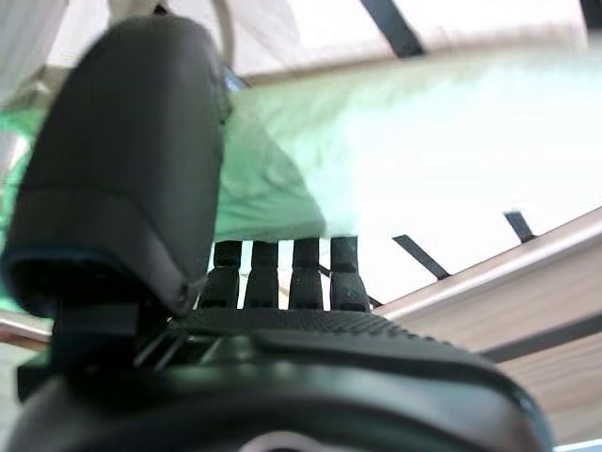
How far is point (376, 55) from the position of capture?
5.98 inches

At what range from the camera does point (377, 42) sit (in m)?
0.148

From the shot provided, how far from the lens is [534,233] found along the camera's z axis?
254 millimetres

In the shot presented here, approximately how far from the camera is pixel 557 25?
0.462 feet

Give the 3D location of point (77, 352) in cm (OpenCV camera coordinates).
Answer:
(-3.4, 2.2, 4.8)

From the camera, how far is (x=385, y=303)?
32.8cm

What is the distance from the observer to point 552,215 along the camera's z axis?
0.243 m

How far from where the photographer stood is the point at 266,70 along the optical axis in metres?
0.154

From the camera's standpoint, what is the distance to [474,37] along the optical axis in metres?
0.145

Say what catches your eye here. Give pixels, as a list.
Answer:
- cabbage (395, 141)
